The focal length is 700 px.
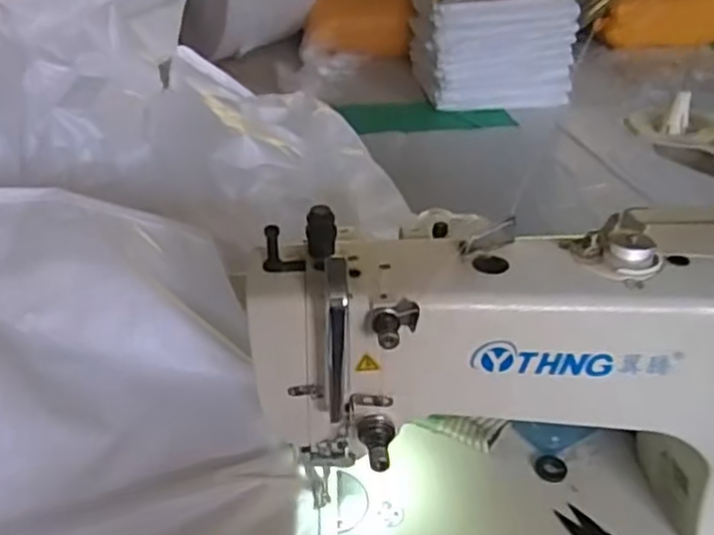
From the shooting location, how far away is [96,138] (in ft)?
3.712

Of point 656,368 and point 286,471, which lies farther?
point 286,471

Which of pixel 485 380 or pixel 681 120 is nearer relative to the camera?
pixel 485 380

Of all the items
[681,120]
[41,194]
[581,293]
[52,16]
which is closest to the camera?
[581,293]

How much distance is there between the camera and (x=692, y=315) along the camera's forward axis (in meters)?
0.428

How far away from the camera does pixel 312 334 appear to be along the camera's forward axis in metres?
0.424

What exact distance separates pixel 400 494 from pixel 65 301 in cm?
34.3

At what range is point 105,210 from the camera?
682 millimetres

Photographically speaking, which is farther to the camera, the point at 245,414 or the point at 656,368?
the point at 245,414

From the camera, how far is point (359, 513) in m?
0.562

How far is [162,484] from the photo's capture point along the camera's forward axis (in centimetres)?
53.3

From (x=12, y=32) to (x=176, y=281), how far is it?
2.670 ft

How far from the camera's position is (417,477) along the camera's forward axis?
23.17 inches

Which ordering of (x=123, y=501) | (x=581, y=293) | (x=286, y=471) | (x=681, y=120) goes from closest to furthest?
(x=581, y=293), (x=123, y=501), (x=286, y=471), (x=681, y=120)

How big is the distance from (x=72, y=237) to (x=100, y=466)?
0.234 metres

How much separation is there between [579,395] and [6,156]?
994 millimetres

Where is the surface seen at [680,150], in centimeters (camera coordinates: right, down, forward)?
(41.2, -14.9, 94.0)

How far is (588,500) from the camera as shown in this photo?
581 mm

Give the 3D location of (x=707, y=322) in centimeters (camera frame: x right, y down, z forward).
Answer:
(20.3, 3.2, 42.8)

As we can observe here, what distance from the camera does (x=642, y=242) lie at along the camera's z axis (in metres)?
0.442

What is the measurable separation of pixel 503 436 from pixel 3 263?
1.556 feet

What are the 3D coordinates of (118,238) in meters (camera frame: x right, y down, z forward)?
(-0.234, -0.028, 0.674)

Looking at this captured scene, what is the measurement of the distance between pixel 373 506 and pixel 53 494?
24.8cm
